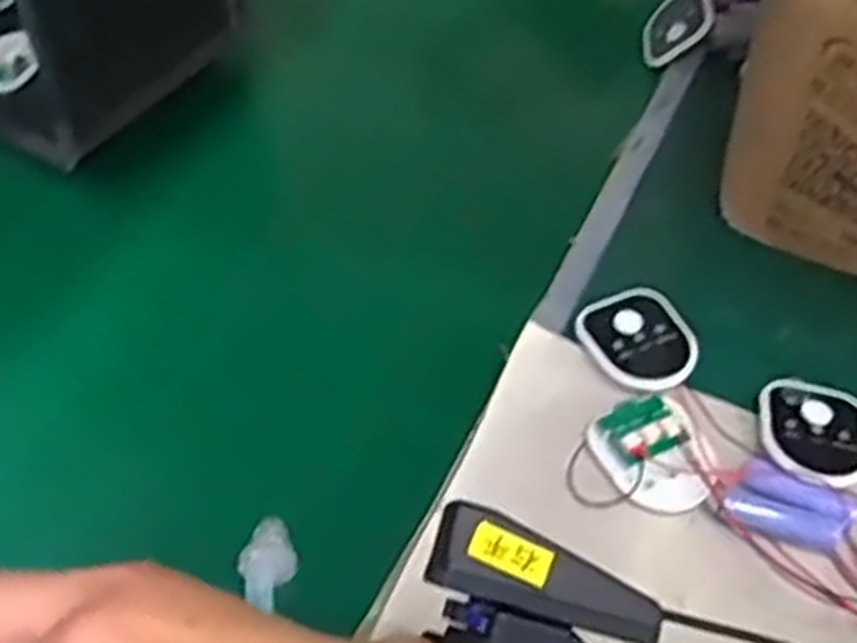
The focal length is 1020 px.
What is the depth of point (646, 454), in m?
0.456
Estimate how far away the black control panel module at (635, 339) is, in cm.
50.0
